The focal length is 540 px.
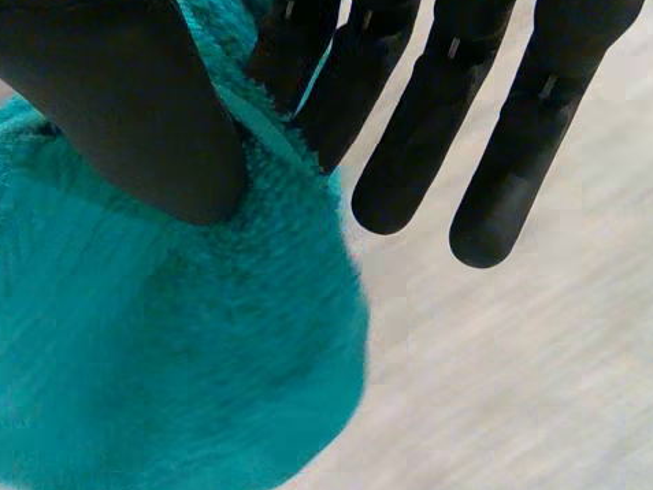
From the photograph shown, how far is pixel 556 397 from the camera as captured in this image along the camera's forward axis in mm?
491

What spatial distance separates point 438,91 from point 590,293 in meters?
0.439

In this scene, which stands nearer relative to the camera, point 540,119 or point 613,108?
point 540,119

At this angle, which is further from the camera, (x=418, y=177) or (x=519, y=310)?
(x=519, y=310)

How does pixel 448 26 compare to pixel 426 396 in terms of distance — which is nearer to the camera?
pixel 448 26

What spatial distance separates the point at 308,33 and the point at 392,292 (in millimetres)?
442

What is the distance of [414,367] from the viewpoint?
0.533 m

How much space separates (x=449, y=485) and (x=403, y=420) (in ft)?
0.230

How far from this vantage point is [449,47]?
0.418ft

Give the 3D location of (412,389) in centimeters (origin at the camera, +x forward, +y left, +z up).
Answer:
(52.8, -8.4, -14.1)

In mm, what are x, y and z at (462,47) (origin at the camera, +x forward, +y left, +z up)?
(127, -32, 46)

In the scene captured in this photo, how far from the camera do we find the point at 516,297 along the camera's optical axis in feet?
1.706

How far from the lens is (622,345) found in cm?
48.5

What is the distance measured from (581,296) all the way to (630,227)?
78 millimetres

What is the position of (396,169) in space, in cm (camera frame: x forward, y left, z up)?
(13.3, -1.7, 1.9)

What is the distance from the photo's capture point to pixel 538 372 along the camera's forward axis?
1.640 ft

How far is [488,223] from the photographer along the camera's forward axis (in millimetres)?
123

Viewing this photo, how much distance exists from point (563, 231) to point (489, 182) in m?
0.439

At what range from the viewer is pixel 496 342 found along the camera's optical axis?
51.6 cm

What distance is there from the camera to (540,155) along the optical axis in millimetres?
122

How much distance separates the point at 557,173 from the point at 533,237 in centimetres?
6.9
